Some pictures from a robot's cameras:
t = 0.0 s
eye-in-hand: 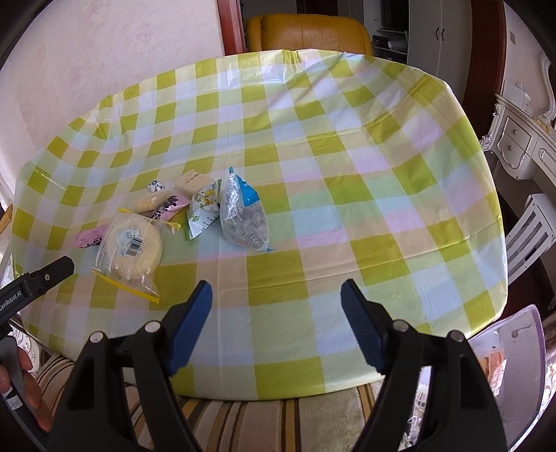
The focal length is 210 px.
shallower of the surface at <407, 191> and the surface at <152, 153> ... the surface at <407, 191>
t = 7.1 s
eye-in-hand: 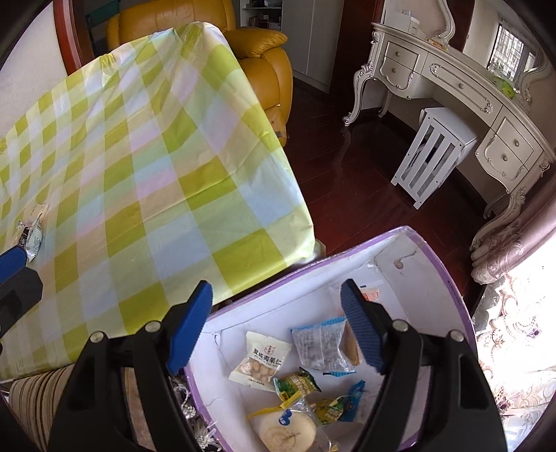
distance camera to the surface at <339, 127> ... 1316mm
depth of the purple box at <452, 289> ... 200mm
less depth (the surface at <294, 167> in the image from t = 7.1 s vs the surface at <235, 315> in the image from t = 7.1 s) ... the surface at <235, 315> in the image from t = 7.1 s
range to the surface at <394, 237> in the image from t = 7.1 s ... 254mm
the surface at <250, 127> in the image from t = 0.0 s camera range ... 400mm
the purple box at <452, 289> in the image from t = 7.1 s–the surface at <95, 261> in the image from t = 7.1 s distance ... 437mm
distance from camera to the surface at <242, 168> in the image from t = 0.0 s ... 326mm
